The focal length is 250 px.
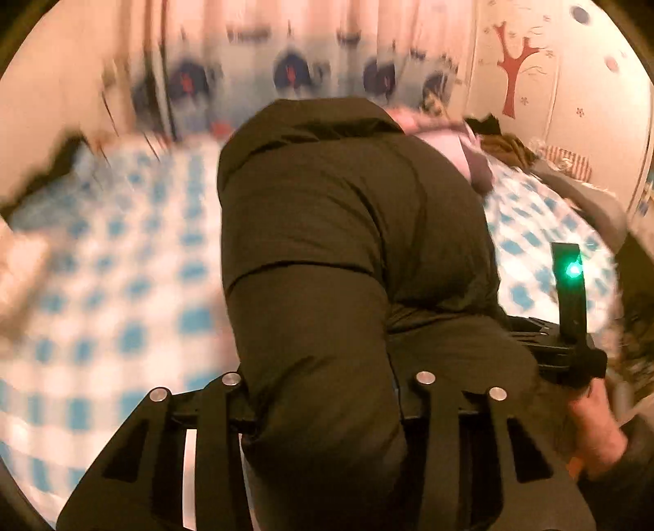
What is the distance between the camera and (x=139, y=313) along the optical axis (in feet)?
1.051

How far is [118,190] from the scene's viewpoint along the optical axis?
1.647 feet

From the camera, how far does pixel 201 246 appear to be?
0.458m

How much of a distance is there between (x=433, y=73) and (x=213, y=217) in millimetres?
1386

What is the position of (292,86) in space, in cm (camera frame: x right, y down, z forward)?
(-14.1, -76.6, 87.4)

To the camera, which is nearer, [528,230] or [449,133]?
[528,230]

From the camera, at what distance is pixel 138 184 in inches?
22.16

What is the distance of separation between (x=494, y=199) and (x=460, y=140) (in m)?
0.211

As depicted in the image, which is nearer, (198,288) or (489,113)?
(198,288)

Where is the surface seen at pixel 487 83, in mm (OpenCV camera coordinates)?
(1024, -1151, 1015)

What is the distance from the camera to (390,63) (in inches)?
35.88

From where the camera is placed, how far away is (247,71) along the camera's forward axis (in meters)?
0.749

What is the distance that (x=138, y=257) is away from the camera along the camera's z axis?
0.424 meters

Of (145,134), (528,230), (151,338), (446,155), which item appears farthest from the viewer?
(145,134)

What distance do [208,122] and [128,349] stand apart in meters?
0.937

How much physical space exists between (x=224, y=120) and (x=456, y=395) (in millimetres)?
1103

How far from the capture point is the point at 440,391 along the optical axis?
0.225 feet

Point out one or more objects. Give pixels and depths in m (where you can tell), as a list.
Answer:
- checkered bed (123, 277): 0.376 m
- dark jacket (351, 253)
